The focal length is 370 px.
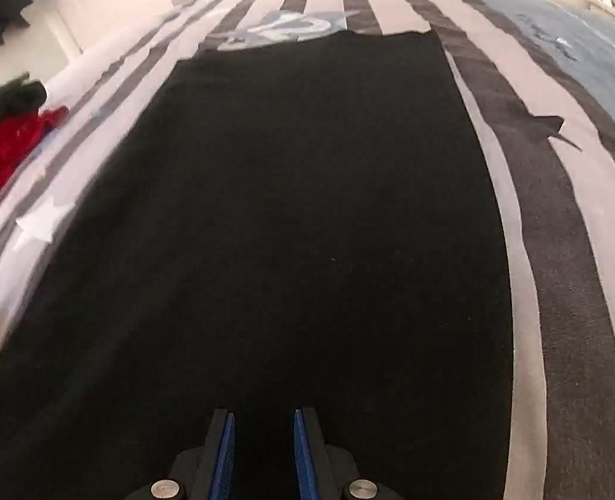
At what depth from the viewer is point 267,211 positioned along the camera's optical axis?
18.3 cm

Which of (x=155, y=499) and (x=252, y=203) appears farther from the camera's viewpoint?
(x=252, y=203)

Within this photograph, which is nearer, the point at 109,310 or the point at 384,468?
the point at 384,468

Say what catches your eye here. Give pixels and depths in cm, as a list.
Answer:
- flat black garment (291, 246): 16.6 cm

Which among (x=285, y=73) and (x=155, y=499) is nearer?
(x=155, y=499)

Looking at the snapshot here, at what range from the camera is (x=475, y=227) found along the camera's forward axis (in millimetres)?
160

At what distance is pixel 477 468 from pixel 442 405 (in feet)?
0.085

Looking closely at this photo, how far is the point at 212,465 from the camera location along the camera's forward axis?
0.076 metres

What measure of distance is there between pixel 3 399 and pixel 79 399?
0.061m

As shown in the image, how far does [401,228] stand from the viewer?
164 mm

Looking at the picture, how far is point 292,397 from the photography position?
122 millimetres

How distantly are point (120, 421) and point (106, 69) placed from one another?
2.126 ft

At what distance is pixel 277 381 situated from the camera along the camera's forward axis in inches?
5.00

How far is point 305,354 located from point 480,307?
73mm

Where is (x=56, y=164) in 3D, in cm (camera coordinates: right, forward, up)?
(-26.4, 32.4, 10.7)

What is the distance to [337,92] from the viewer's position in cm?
25.7

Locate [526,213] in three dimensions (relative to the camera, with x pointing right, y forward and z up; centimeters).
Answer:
(11.8, 17.3, 2.5)

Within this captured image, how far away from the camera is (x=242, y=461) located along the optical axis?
0.109 metres
